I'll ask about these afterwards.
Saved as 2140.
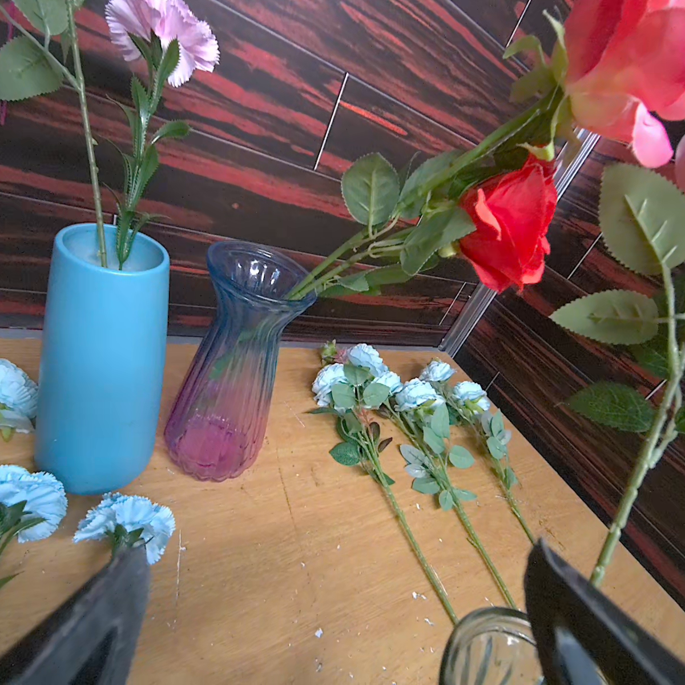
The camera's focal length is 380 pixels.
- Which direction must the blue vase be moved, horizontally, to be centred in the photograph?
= right
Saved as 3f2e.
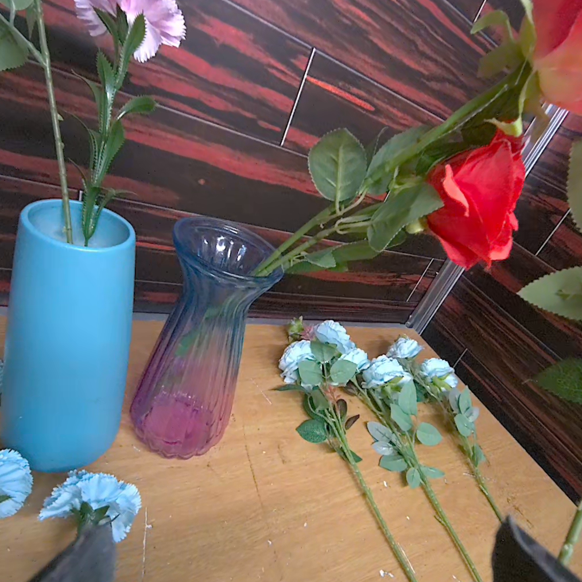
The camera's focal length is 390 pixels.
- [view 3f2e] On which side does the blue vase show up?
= left
